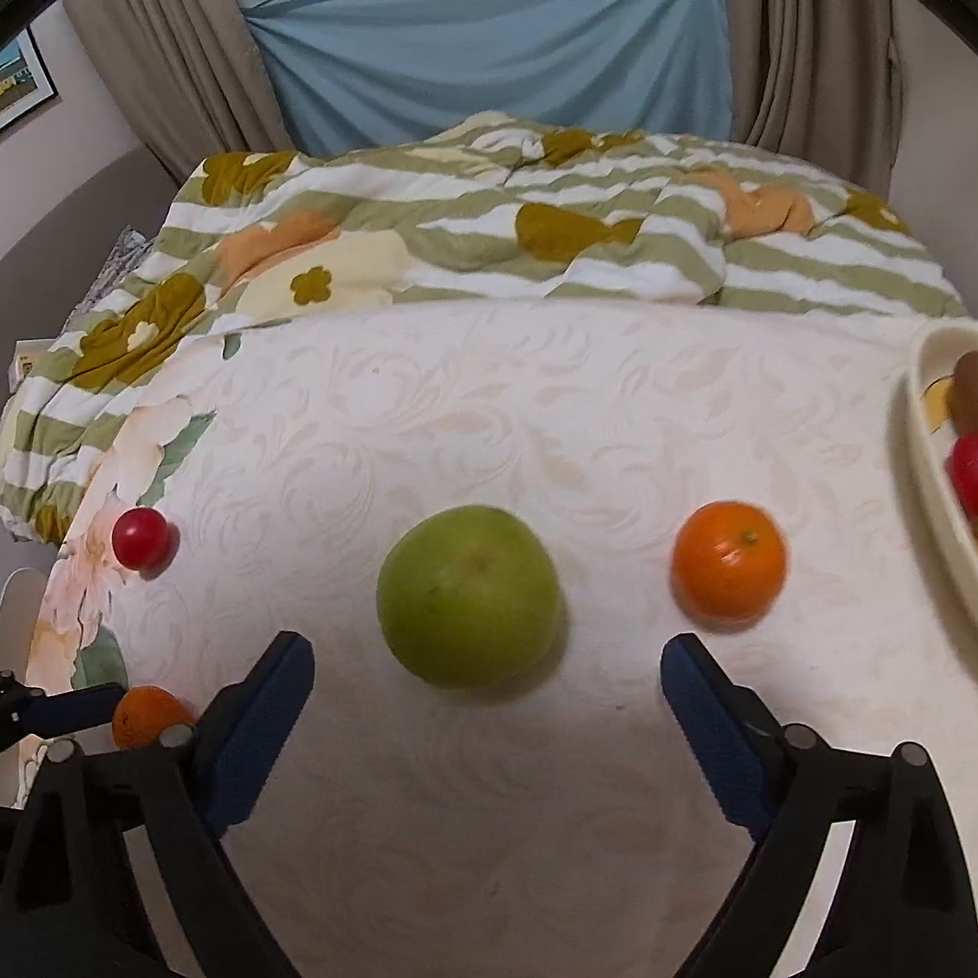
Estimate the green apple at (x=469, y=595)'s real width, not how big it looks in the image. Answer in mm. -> 48 millimeters.
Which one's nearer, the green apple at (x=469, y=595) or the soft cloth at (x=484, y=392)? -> The green apple.
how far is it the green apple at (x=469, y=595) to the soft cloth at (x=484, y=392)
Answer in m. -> 0.114 meters.
